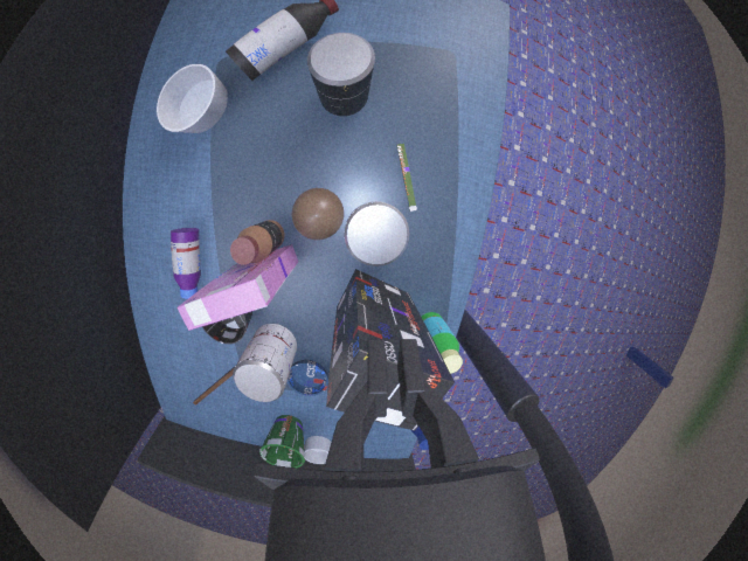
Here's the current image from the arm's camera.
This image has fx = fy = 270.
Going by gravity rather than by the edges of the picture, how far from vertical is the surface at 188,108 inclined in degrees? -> 90°
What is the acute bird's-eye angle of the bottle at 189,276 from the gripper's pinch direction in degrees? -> 82°
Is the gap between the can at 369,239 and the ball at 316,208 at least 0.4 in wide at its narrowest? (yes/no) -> No
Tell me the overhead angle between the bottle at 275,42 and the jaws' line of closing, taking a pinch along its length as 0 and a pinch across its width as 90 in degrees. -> 37°
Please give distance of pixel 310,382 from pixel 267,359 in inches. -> 6.0 in
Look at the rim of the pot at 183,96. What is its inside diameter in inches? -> 3.7 in
